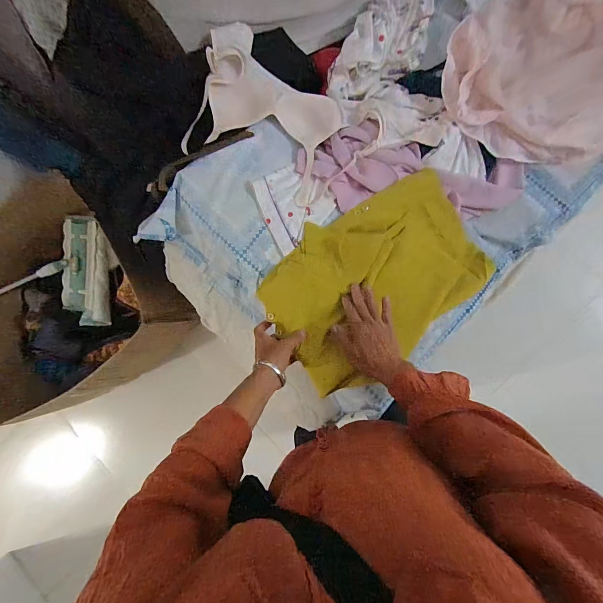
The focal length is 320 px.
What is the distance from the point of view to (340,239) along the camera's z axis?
574 mm

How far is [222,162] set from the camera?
0.59m

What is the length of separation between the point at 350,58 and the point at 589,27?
424 millimetres

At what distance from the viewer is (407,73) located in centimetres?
63.7

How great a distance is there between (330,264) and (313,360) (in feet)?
0.56

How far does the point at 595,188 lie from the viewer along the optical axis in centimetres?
62.1

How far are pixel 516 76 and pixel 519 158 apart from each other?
0.17 metres

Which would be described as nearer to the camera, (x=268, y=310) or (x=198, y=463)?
(x=198, y=463)

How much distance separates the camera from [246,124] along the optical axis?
625 mm

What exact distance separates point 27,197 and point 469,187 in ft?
4.48

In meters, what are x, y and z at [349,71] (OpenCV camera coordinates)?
(0.098, -0.469, 0.648)

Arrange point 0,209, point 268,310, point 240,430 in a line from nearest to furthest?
point 240,430, point 268,310, point 0,209

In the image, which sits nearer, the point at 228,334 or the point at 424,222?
the point at 424,222

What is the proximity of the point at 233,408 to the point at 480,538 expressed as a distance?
288 mm

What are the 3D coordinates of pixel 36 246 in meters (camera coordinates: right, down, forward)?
(-0.973, -0.201, 1.164)

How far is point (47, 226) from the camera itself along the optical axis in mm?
1169

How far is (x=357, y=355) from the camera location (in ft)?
1.58

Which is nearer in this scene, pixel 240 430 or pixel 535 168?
pixel 240 430

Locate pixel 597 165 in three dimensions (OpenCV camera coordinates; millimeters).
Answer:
(564, -260, 605)

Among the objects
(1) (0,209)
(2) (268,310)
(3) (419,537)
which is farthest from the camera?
(1) (0,209)

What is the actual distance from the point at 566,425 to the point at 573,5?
5.109ft

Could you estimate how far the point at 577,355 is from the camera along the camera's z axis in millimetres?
1290

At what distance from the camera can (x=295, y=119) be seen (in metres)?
0.63
